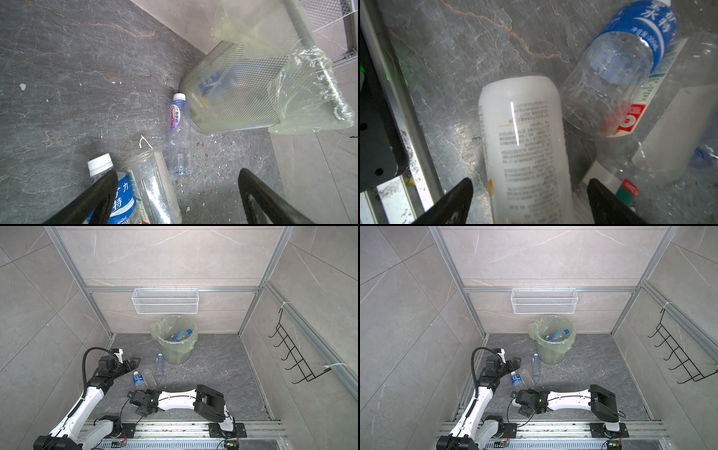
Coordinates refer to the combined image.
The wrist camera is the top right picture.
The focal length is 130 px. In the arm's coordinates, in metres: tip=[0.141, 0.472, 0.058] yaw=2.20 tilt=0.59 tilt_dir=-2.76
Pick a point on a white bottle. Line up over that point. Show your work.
White bottle: at (524, 136)
Spot straight below the gripper: (529, 183)
Error right in the picture ≈ -0.007 m
Error up in the picture ≈ 0.035 m
Picture right, in the arm's axes = (cos(yaw), sin(yaw)) = (cos(2.20), sin(2.20)) = (-0.589, 0.808)
Picture up, in the arm's axes = (-sin(yaw), cos(yaw)) = (-0.808, -0.589)
Move = error right × picture right + error up × picture up = -0.007 × (-0.589, 0.808) + 0.035 × (-0.808, -0.589) = (-0.024, -0.026) m
Goal = tip + move = (0.141, 0.472) + (-0.024, -0.026) = (0.117, 0.446) m
Distance to move = √((-0.024)² + (-0.026)²) = 0.035 m
Lined up before the move (within 0.02 m)? 0.035 ≥ 0.02, so no
